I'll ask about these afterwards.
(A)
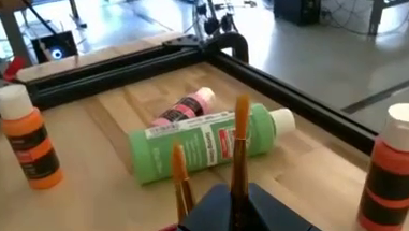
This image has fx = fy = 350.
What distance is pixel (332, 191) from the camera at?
around 1.0 feet
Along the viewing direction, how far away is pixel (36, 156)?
around 1.0 feet
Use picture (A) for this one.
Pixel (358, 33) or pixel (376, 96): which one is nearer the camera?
pixel (376, 96)
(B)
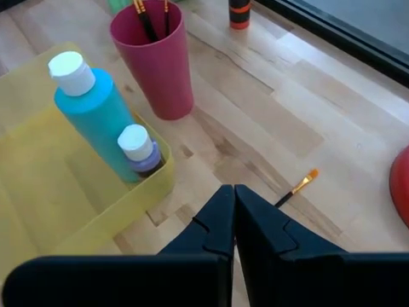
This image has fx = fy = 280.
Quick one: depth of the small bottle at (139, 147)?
around 0.8 feet
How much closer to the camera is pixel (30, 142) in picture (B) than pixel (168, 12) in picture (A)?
11.6 feet
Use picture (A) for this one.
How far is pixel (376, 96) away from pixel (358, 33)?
around 3.7 feet
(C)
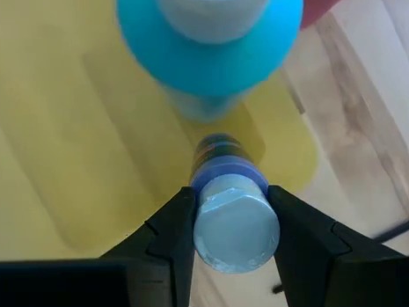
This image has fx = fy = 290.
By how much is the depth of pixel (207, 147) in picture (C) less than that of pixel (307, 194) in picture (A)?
0.5 feet
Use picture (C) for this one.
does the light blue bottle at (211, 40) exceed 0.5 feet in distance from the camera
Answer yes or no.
no
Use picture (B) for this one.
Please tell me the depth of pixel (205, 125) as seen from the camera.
around 1.2 feet
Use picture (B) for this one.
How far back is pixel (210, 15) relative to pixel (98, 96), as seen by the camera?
around 0.8 feet
